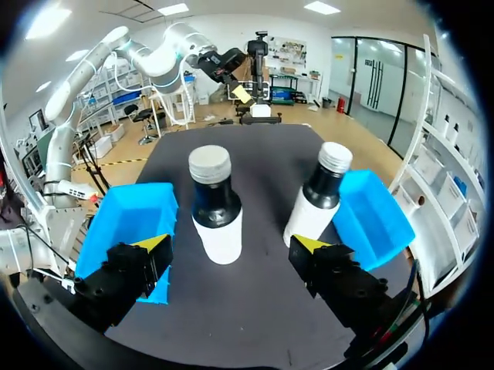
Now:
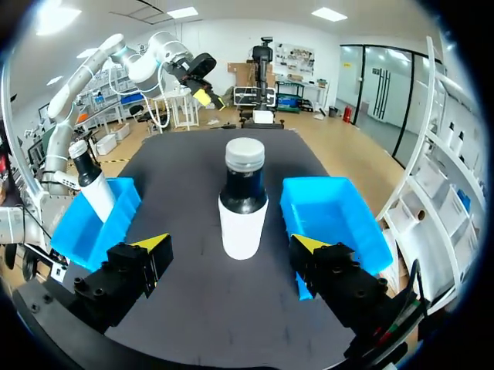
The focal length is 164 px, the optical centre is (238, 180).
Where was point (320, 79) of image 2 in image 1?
[313, 71]
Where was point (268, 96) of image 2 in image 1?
[264, 90]
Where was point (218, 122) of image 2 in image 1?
[215, 117]
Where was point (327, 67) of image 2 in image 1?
[319, 59]
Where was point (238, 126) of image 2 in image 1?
[235, 120]
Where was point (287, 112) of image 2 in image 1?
[281, 104]
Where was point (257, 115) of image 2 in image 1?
[254, 109]
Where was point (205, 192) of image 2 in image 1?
[246, 191]
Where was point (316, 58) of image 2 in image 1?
[307, 50]
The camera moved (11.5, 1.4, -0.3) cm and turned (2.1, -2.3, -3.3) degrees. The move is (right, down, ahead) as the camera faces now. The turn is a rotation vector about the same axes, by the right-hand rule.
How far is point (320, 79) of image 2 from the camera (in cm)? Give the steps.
Match in image 1: (313, 71)
Lens distortion: too large to triangulate
Depth ~ 343.7 cm
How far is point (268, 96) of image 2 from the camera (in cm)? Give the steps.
Match in image 1: (264, 90)
Lens distortion: too large to triangulate
Depth ~ 308.3 cm
